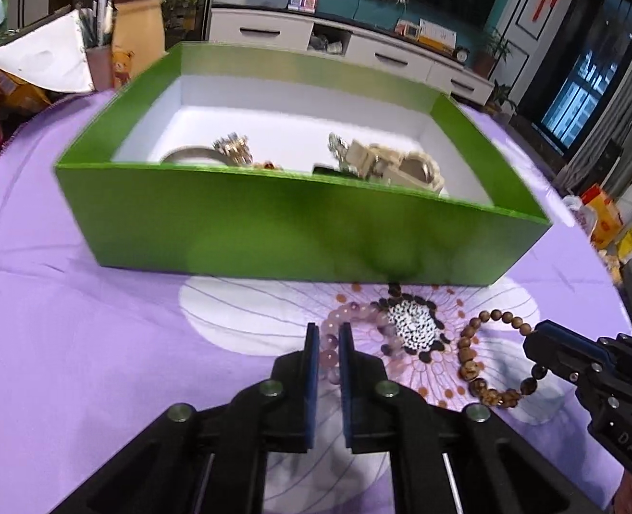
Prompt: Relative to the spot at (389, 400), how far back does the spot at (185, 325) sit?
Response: 64 millimeters

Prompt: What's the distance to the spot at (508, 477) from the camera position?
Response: 40 millimeters

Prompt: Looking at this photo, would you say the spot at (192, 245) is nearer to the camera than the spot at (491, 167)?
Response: Yep

